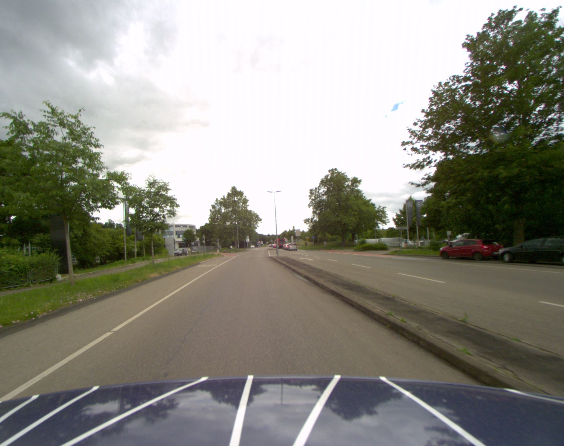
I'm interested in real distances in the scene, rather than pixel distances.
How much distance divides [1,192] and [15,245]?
11527 mm

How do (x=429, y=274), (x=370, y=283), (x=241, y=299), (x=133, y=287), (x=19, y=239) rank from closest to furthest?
(x=241, y=299) → (x=133, y=287) → (x=370, y=283) → (x=429, y=274) → (x=19, y=239)

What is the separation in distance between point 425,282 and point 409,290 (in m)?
2.29

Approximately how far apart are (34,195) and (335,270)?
583 inches

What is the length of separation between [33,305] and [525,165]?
22999 mm

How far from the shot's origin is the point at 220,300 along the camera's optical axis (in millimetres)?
7490

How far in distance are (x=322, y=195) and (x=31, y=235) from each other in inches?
1928

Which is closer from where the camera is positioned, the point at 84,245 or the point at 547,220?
the point at 84,245

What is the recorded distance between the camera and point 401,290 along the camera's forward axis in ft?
30.4

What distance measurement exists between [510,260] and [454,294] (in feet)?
36.0

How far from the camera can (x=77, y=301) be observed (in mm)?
6827

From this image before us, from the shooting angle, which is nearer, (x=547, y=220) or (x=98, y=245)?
(x=98, y=245)

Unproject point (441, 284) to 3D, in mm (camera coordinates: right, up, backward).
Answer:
(5937, -2365, -10410)

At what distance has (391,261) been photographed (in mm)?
22520

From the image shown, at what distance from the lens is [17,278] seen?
442 inches

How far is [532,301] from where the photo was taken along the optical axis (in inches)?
294

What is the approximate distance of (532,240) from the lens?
84.5 feet

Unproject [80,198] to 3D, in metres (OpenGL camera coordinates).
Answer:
(-6.99, 0.85, -8.21)

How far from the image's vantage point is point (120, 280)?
1059 centimetres

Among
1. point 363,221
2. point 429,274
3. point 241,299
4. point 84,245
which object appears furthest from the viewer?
point 363,221

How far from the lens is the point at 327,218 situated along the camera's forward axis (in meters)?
52.6

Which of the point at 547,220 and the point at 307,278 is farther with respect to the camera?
the point at 547,220

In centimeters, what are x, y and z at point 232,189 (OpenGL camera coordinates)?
(-1406, 921, -7071)
